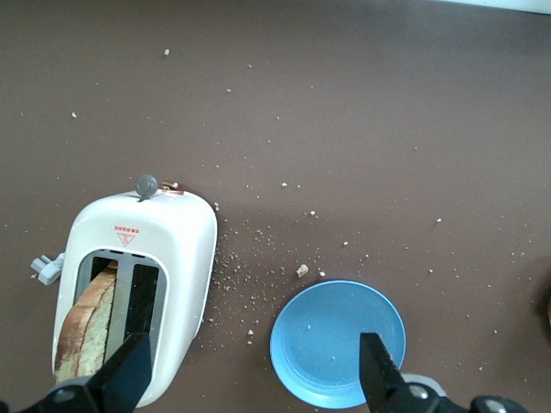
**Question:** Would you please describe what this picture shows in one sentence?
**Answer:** A white toaster holding a piece of bread sits beside a round blue plate on a brown surface scattered with crumbs, with dark gripper fingers at the bottom edge.

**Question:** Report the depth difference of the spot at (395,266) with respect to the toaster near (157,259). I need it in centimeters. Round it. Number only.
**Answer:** 17

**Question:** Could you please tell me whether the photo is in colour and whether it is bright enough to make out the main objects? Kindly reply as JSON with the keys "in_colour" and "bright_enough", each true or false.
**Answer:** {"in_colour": true, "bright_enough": true}

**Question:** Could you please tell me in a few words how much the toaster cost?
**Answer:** Can't tell from the photo.

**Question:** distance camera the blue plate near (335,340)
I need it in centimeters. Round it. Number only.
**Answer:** 53

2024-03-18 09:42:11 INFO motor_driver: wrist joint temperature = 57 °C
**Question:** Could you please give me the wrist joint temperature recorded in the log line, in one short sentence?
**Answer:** The logged wrist joint temperature is 57 °C.

